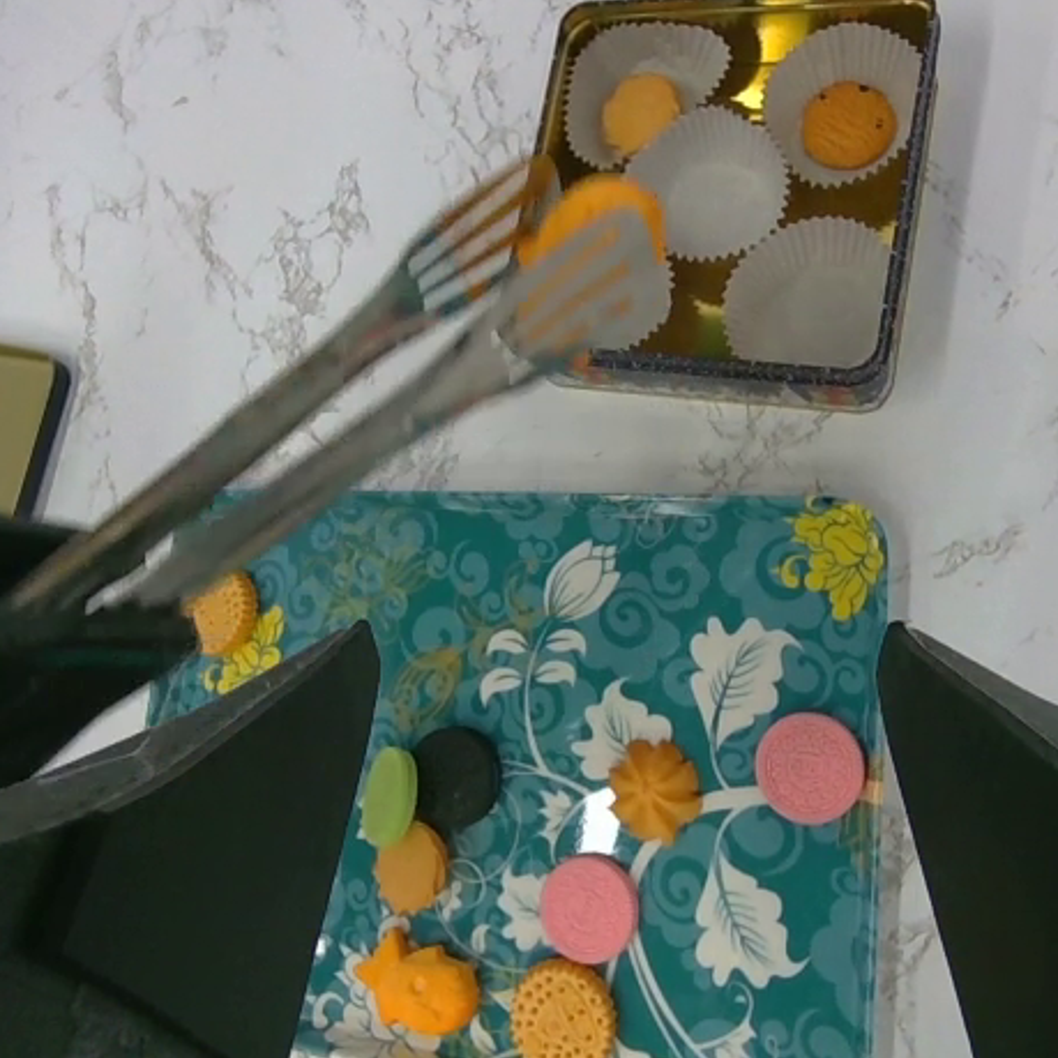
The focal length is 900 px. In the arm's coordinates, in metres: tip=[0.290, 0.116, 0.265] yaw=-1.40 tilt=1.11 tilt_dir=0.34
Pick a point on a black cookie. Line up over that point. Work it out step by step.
Black cookie: pixel (457, 759)
Spot straight below the gripper: (822, 691)
Offset right in the image ≈ -0.164 m
Offset up in the image ≈ -0.028 m
Image right, in the arm's axes = (cos(yaw), sin(yaw)) = (cos(-1.40), sin(-1.40)) = (0.170, -0.985)
Image up, in the arm's axes = (-sin(yaw), cos(yaw)) = (0.985, 0.170)
Move = offset right * image right + offset up * image up = -0.164 * (0.170, -0.985) + (-0.028) * (0.985, 0.170) = (-0.055, 0.157) m
New position = tip + move = (0.290, 0.116) + (-0.055, 0.157) = (0.235, 0.273) m
Length of the move = sqrt((-0.055)^2 + 0.157^2) = 0.166 m
Lined up before moving (within 0.02 m)? 0.166 >= 0.02, so no
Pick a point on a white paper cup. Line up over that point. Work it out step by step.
White paper cup: pixel (872, 56)
Spot straight below the gripper: (822, 691)
Offset right in the image ≈ 0.041 m
Offset up in the image ≈ 0.274 m
Image right, in the arm's axes = (cos(yaw), sin(yaw)) = (cos(-1.40), sin(-1.40)) = (0.170, -0.985)
Image up, in the arm's axes = (-sin(yaw), cos(yaw)) = (0.985, 0.170)
Move = offset right * image right + offset up * image up = 0.041 * (0.170, -0.985) + 0.274 * (0.985, 0.170) = (0.277, 0.006) m
New position = tip + move = (0.290, 0.116) + (0.277, 0.006) = (0.567, 0.122) m
Length of the move = sqrt(0.277^2 + 0.006^2) = 0.277 m
Lined up before moving (within 0.02 m)? 0.277 >= 0.02, so no
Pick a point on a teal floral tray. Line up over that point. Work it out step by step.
Teal floral tray: pixel (570, 628)
Spot straight below the gripper: (822, 691)
Offset right in the image ≈ -0.113 m
Offset up in the image ≈ 0.032 m
Image right, in the arm's axes = (cos(yaw), sin(yaw)) = (cos(-1.40), sin(-1.40)) = (0.170, -0.985)
Image up, in the arm's axes = (-sin(yaw), cos(yaw)) = (0.985, 0.170)
Move = offset right * image right + offset up * image up = -0.113 * (0.170, -0.985) + 0.032 * (0.985, 0.170) = (0.012, 0.117) m
New position = tip + move = (0.290, 0.116) + (0.012, 0.117) = (0.302, 0.233) m
Length of the move = sqrt(0.012^2 + 0.117^2) = 0.118 m
Lined up before moving (within 0.02 m)? 0.118 >= 0.02, so no
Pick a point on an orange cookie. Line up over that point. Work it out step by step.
Orange cookie: pixel (851, 125)
Spot straight below the gripper: (822, 691)
Offset right in the image ≈ 0.030 m
Offset up in the image ≈ 0.250 m
Image right, in the arm's axes = (cos(yaw), sin(yaw)) = (cos(-1.40), sin(-1.40)) = (0.170, -0.985)
Image up, in the arm's axes = (-sin(yaw), cos(yaw)) = (0.985, 0.170)
Move = offset right * image right + offset up * image up = 0.030 * (0.170, -0.985) + 0.250 * (0.985, 0.170) = (0.251, 0.013) m
New position = tip + move = (0.290, 0.116) + (0.251, 0.013) = (0.541, 0.129) m
Length of the move = sqrt(0.251^2 + 0.013^2) = 0.251 m
Lined up before moving (within 0.02 m)? 0.251 >= 0.02, so no
